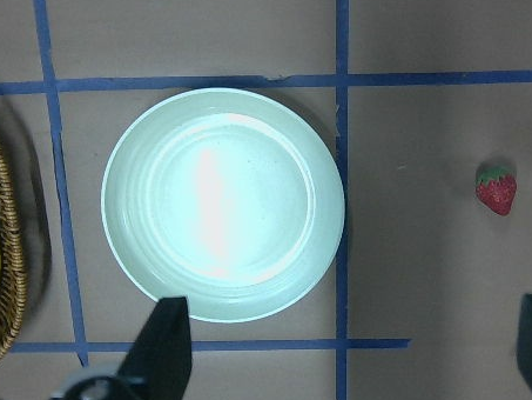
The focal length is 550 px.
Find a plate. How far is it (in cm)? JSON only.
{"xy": [222, 194], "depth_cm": 46.4}
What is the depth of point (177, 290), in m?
0.476
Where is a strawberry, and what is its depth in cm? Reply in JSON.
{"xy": [496, 182], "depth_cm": 43.9}
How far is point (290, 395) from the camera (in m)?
0.517
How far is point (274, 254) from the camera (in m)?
0.475
